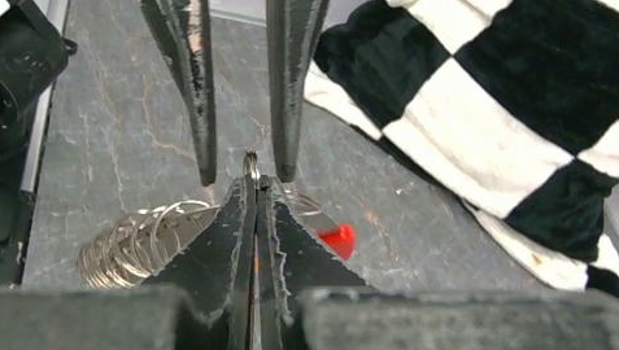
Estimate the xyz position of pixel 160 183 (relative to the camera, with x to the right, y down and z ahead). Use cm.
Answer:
(-14.2, 0.8, 52.4)

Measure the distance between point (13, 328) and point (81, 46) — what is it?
60.2 cm

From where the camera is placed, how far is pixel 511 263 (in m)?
0.654

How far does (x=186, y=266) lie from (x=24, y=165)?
446 millimetres

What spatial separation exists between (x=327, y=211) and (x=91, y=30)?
1.060ft

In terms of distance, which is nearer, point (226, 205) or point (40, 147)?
point (226, 205)

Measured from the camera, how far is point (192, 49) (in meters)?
0.149

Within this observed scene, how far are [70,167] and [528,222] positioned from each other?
1.578 ft

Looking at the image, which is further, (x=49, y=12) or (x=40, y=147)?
(x=49, y=12)

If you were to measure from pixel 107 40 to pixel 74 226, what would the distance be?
0.227 meters

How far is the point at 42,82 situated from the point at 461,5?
42.6 cm

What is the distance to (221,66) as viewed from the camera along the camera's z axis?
63.7 cm

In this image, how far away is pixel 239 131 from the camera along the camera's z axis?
0.596m

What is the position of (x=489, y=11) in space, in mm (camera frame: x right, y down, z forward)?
(183, -168, 574)

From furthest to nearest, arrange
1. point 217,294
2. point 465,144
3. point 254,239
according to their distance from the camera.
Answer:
1. point 465,144
2. point 254,239
3. point 217,294

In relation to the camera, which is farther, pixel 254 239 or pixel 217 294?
pixel 254 239

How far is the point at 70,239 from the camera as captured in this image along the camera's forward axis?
46.0 centimetres

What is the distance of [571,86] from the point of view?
0.558 meters

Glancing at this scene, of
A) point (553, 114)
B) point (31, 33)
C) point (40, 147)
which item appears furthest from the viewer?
point (553, 114)

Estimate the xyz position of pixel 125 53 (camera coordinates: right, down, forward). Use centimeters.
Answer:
(-20.1, -13.2, 58.8)

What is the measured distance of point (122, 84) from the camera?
22.30 inches

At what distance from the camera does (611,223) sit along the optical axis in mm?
781

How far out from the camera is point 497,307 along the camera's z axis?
3.5 centimetres
